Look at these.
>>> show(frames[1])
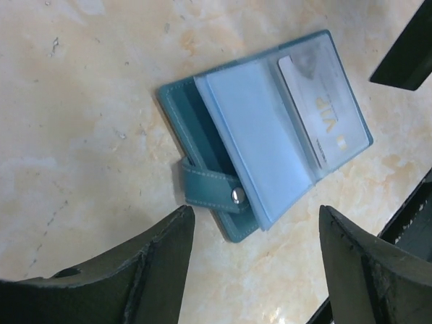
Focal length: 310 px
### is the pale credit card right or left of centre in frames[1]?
right

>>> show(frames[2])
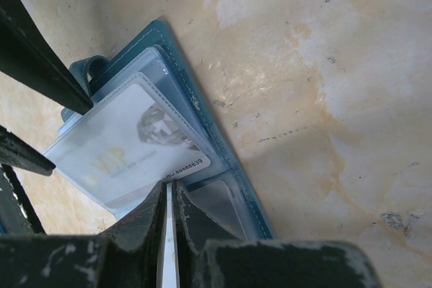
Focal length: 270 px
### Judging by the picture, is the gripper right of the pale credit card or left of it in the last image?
right

